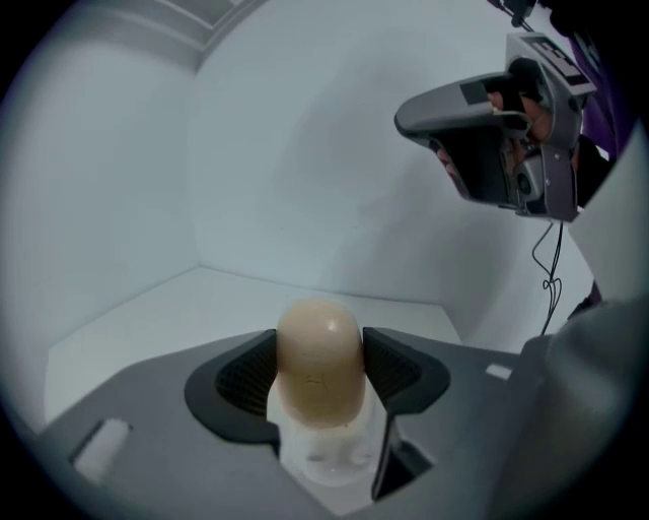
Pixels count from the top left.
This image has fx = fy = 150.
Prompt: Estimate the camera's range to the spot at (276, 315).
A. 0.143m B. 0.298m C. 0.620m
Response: B. 0.298m

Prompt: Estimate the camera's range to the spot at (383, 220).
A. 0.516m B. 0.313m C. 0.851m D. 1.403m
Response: B. 0.313m

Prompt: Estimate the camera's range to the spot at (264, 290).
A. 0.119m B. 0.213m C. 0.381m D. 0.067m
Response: C. 0.381m

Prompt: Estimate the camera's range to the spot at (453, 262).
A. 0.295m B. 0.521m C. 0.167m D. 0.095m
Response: A. 0.295m

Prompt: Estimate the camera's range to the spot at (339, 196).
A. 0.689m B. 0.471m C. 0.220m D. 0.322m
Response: D. 0.322m

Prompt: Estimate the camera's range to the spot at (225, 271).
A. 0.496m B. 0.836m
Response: A. 0.496m

